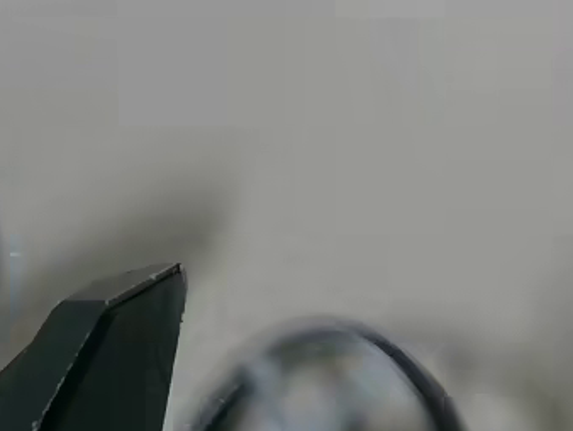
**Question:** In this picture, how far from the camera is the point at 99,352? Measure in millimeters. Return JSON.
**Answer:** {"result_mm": 73}

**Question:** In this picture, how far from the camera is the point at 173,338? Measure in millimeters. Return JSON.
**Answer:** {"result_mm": 99}

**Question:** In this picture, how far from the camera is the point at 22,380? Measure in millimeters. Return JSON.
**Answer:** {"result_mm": 68}

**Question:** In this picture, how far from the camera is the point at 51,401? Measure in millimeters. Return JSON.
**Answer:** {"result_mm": 65}

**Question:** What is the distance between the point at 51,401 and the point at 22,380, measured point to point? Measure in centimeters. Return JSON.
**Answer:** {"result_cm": 0.5}

